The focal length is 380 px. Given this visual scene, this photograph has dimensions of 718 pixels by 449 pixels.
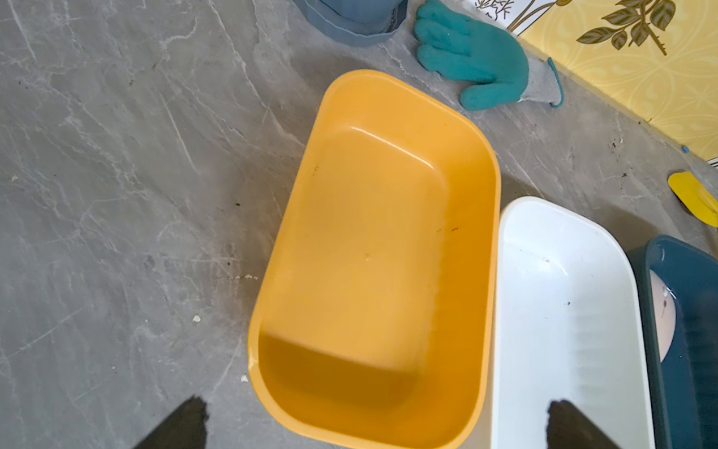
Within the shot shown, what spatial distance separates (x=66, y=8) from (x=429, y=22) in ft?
1.046

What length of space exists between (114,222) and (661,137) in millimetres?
724

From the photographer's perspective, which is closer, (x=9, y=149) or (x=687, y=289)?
(x=9, y=149)

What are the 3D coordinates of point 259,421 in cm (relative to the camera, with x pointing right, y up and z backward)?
(-6.6, -12.3, -26.2)

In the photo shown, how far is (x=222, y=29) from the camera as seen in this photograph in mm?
328

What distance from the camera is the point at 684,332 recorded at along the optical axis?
0.445 metres

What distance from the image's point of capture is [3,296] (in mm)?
229

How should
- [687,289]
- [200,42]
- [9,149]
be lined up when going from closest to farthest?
[9,149] < [200,42] < [687,289]

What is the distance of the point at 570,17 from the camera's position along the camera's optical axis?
489mm

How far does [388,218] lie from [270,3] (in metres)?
0.221

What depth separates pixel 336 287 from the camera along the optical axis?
0.304 metres

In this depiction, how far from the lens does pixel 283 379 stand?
0.888 feet

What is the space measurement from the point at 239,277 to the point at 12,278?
5.03 inches

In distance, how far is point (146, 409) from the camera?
0.241 m

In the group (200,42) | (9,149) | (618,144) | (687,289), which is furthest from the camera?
(618,144)

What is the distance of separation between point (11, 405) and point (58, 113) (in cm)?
17.1

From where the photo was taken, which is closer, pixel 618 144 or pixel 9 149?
pixel 9 149

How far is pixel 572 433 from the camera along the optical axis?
0.267ft

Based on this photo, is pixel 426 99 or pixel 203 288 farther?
pixel 426 99

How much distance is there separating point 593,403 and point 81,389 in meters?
0.402

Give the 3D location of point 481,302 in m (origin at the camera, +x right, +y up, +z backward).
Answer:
(0.092, -0.054, -0.284)

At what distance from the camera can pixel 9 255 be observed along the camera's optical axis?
0.769 ft

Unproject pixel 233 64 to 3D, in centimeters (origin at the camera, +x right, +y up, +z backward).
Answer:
(-10.7, 12.9, -32.4)
